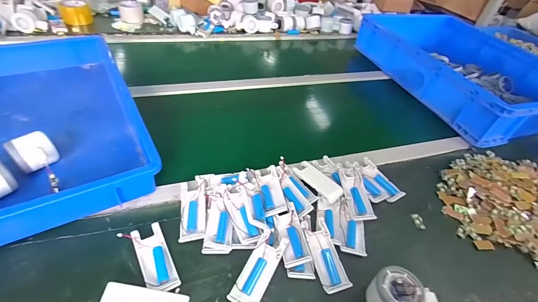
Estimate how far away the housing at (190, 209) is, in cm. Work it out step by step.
Edges: (196, 176), (194, 240)
Real span ≈ 10.6 cm
Apparent span = √((196 − 194)² + (240 − 176)²) = 64 px
Focal length ≈ 280 px
Distance from the camera = focal length × real span / apparent span = 280 × 10.6 / 64 = 46.4 cm
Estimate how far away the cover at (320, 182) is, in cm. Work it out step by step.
Edges: (293, 166), (336, 200)
Real span ≈ 10.3 cm
Apparent span = √((336 − 293)² + (200 − 166)²) = 55 px
Distance from the camera = focal length × real span / apparent span = 280 × 10.3 / 55 = 52.4 cm
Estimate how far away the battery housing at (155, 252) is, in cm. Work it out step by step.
Edges: (151, 224), (175, 287)
Real span ≈ 9.6 cm
Apparent span = √((175 − 151)² + (287 − 224)²) = 67 px
Distance from the camera = focal length × real span / apparent span = 280 × 9.6 / 67 = 40.1 cm
